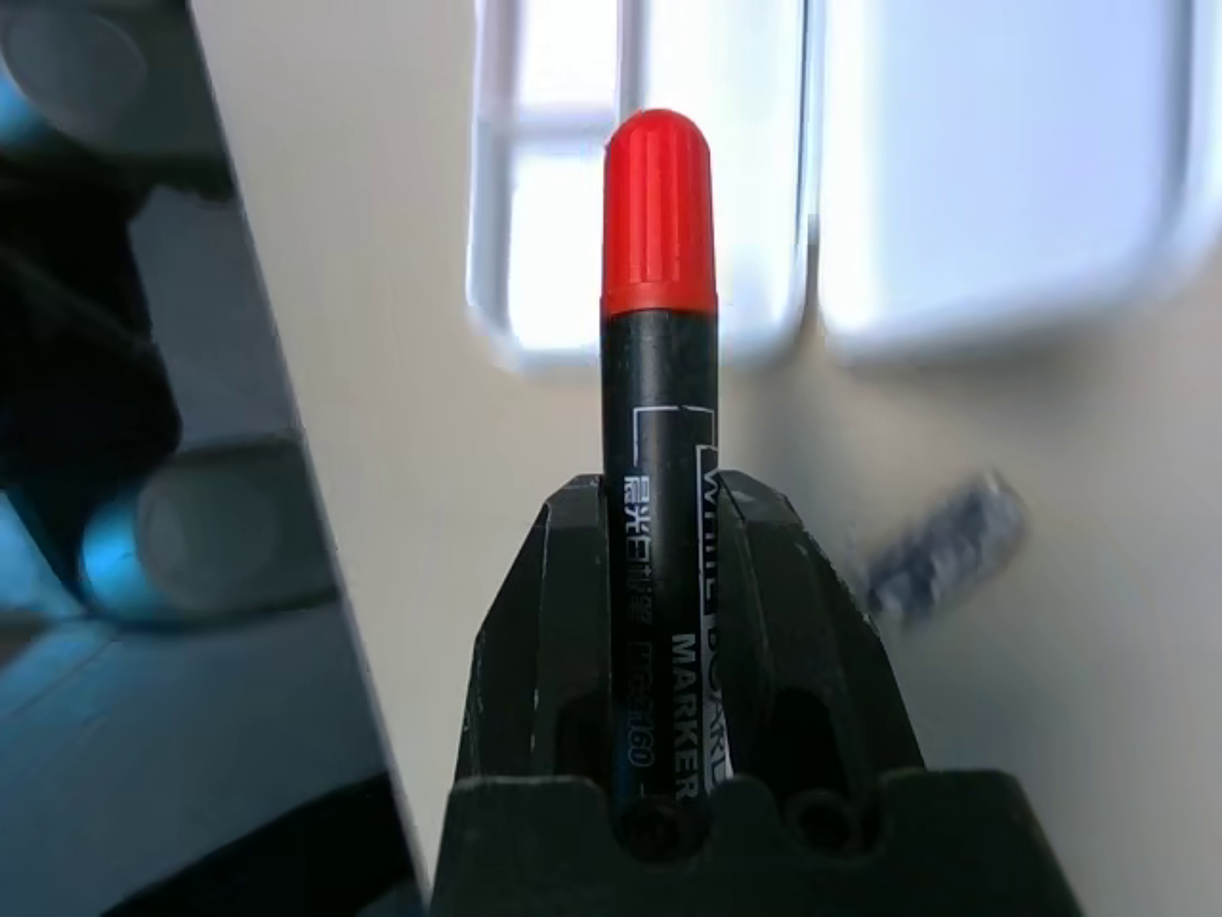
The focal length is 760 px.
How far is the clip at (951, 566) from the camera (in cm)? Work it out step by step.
Actual span ≈ 2.3 cm
Edges: (917, 519), (971, 593)
Span in the image = √((971 − 917)² + (593 − 519)²) = 92 px
Distance = focal length × actual span ÷ span in the image = 760 × 2.3 ÷ 92 = 19.0 cm
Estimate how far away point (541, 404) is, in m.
0.209
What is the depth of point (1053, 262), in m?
0.129
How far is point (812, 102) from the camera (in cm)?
19.4
